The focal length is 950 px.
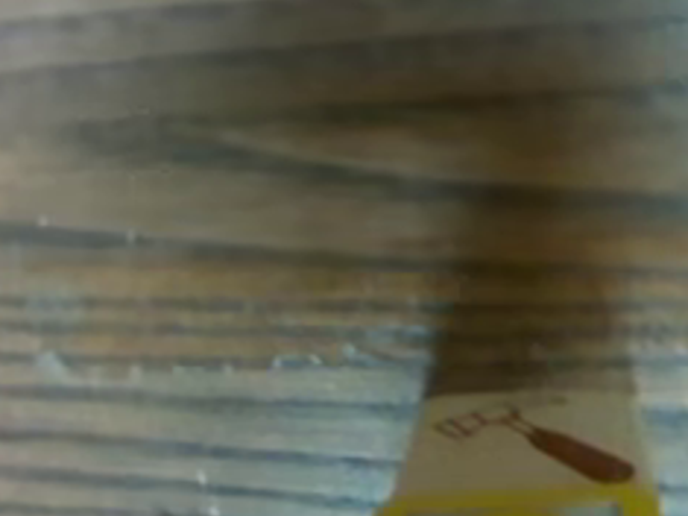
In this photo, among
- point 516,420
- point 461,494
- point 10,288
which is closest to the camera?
point 461,494

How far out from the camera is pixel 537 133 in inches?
4.76

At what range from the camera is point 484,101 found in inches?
4.78

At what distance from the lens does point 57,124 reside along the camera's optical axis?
5.28 inches

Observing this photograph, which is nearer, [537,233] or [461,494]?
[461,494]

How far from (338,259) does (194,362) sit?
0.083 feet

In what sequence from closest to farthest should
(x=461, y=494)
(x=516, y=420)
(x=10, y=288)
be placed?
(x=461, y=494)
(x=516, y=420)
(x=10, y=288)

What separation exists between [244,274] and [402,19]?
4.0cm

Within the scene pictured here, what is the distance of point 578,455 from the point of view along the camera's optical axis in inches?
4.11

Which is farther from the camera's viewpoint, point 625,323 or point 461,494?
point 625,323

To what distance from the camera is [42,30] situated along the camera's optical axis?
0.131 meters

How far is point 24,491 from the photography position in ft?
0.490

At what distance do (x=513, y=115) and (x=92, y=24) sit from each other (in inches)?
2.18

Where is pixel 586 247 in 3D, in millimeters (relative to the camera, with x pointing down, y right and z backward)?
(-1, 32, -123)

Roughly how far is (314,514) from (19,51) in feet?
0.244

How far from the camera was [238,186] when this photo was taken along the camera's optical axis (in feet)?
0.431

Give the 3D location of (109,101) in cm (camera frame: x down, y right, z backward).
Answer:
(-2.1, -3.0, -13.2)

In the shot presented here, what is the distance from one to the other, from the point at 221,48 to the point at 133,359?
0.148 ft

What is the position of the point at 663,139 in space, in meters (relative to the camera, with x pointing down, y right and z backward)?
(-0.015, 0.041, -0.118)

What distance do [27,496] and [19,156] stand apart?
0.163ft

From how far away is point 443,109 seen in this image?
0.123 meters

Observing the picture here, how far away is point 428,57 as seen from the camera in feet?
0.399
